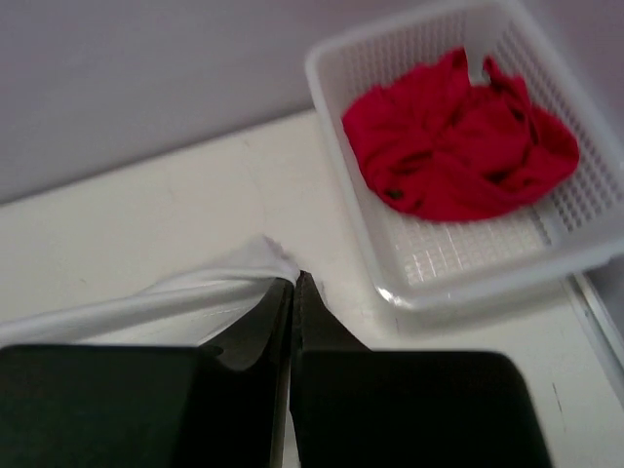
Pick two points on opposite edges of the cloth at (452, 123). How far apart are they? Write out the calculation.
Physical span ≈ 21.5 cm
Edge pixels: (425, 65), (497, 216)
Apparent span = √((497 − 425)² + (216 − 65)²) = 167 px
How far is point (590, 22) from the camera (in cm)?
36.3
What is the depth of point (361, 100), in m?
0.497
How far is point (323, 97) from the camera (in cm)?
44.7
